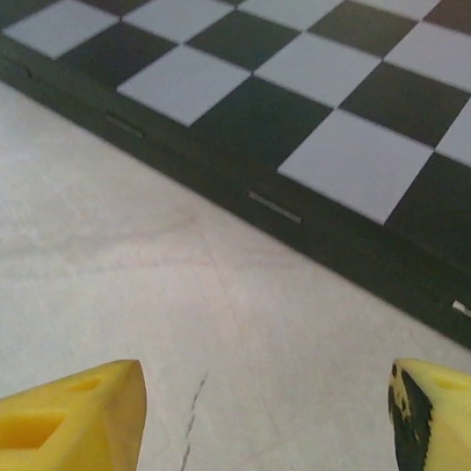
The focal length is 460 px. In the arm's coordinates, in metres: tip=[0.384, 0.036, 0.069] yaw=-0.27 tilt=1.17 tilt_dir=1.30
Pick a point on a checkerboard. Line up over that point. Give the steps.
Checkerboard: at (465, 117)
Going straight down, the gripper lands at: (266, 454)
Error right in the picture: about 0.076 m
Error up in the picture: about 0.104 m
Picture right, in the arm's axes = (cos(yaw), sin(yaw)) = (cos(-0.27), sin(-0.27)) = (0.964, -0.267)
Picture up, in the arm's axes = (-sin(yaw), cos(yaw)) = (0.267, 0.964)
Move = error right * picture right + error up * picture up = 0.076 * (0.964, -0.267) + 0.104 * (0.267, 0.964) = (0.101, 0.080) m
Goal = tip + move = (0.384, 0.036) + (0.101, 0.080) = (0.485, 0.116) m
Distance to move = sqrt(0.101^2 + 0.080^2) = 0.129 m
Lined up before moving (within 0.02 m)? 0.129 >= 0.02, so no
